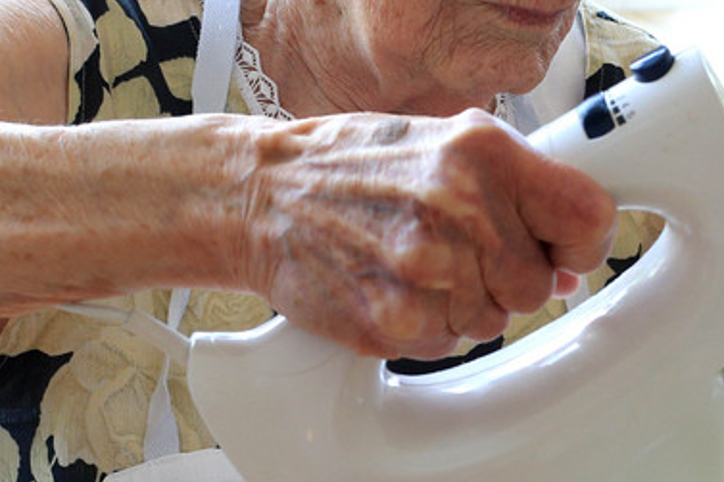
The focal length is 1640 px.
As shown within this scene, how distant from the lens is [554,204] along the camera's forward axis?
69 cm

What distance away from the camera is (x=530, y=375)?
73 centimetres

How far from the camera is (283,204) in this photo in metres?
0.71

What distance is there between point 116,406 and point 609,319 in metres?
0.36

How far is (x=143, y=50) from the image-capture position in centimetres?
105

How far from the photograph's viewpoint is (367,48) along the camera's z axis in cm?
104

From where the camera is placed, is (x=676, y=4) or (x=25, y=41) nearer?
(x=25, y=41)

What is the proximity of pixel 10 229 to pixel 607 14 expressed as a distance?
623mm

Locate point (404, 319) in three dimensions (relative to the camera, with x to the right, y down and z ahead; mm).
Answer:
(18, 33, 688)

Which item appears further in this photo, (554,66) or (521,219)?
(554,66)

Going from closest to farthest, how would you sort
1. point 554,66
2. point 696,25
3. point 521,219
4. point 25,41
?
point 521,219 < point 25,41 < point 554,66 < point 696,25

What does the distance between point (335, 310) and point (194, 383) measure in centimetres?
7

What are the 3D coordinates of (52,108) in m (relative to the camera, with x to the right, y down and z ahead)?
(-0.19, -0.08, 1.01)

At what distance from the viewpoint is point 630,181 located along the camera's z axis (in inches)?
27.4

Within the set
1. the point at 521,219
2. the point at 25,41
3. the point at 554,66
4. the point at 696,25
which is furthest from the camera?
the point at 696,25

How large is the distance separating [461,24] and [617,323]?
1.08 feet

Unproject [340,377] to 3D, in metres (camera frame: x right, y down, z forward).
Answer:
(-0.01, 0.06, 0.71)

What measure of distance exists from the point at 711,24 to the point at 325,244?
67.8 inches

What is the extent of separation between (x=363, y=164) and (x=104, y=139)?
0.12 metres

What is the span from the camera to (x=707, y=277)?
715 mm

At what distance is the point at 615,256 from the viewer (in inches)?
45.2

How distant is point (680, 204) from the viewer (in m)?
0.71
